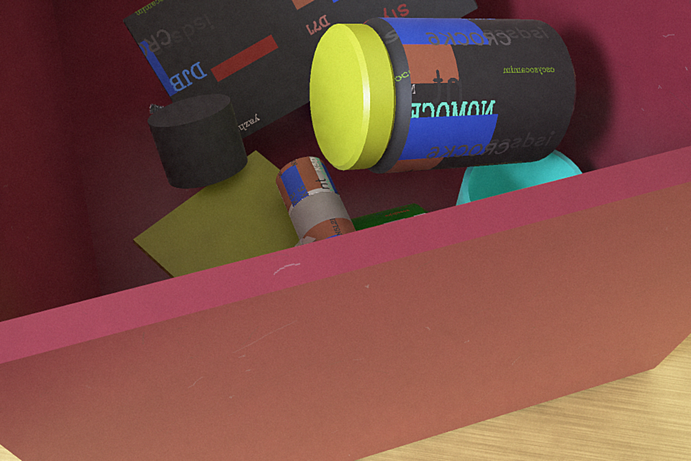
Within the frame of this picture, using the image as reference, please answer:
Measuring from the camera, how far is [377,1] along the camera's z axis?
43.9 centimetres

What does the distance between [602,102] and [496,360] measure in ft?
0.504

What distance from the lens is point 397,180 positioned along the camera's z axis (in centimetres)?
49.6

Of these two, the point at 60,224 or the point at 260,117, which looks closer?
the point at 60,224

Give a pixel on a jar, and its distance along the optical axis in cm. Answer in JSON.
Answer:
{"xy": [440, 93], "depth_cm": 33.2}

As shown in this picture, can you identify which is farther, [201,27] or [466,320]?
[201,27]

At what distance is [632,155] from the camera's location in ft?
1.265

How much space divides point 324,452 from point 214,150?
155 millimetres

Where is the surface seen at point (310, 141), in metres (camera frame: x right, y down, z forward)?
(-0.023, -0.058, 0.509)

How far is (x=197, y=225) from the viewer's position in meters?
0.377

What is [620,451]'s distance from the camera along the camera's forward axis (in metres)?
0.418

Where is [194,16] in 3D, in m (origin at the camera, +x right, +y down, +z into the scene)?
(-0.085, -0.120, 0.439)

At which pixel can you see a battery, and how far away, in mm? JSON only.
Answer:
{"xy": [312, 199], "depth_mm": 364}

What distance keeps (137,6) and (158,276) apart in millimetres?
222

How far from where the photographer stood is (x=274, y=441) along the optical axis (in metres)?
0.335

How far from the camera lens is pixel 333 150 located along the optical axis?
1.170 feet

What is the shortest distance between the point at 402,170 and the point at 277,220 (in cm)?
7.0

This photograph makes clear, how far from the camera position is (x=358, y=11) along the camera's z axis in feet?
1.444

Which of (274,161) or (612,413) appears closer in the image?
(612,413)
